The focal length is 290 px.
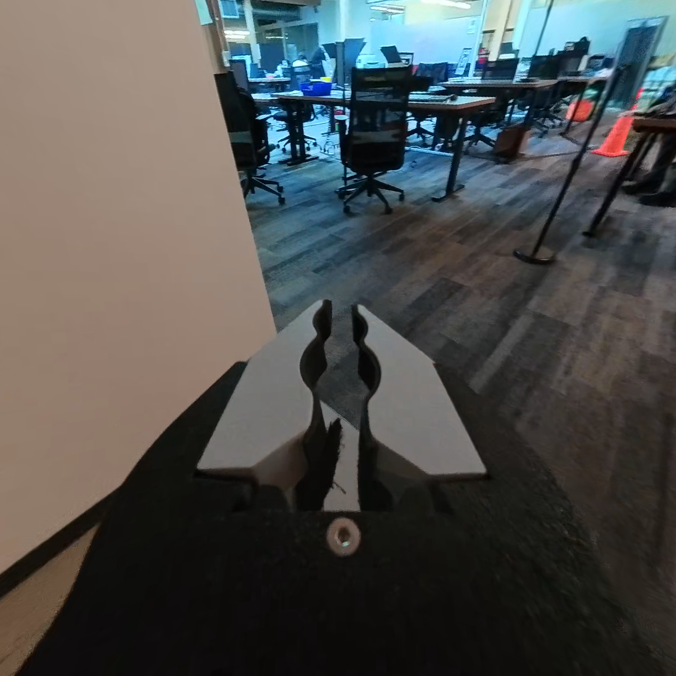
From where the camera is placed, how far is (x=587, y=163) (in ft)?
12.071

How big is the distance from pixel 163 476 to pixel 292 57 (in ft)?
21.484

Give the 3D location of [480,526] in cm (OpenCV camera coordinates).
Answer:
(2.7, 3.5, 5.4)

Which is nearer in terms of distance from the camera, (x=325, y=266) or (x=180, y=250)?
(x=180, y=250)

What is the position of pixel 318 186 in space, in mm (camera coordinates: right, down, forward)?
(-220, -1754, 3330)

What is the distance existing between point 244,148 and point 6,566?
2895mm

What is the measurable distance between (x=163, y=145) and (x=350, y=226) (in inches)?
79.67

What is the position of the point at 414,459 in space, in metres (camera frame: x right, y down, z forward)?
(0.018, 0.028, 0.066)

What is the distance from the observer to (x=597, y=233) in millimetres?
2240

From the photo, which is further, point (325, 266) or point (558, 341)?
point (325, 266)

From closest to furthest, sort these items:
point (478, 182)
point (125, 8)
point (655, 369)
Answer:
point (125, 8), point (655, 369), point (478, 182)

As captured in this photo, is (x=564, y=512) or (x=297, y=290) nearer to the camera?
(x=564, y=512)

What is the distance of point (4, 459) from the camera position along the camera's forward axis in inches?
26.32

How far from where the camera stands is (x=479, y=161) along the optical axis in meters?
3.937

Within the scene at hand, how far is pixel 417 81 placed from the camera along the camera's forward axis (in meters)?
3.068

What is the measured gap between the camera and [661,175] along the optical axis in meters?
2.821

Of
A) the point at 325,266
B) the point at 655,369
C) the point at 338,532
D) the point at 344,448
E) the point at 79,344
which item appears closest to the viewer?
the point at 338,532

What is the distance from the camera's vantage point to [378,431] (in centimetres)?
7.3

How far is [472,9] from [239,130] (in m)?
5.319

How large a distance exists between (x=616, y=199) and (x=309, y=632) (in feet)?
13.343

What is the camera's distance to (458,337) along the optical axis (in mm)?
1455

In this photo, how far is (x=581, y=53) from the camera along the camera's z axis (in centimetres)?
434.9

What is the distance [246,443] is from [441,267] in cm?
208.0
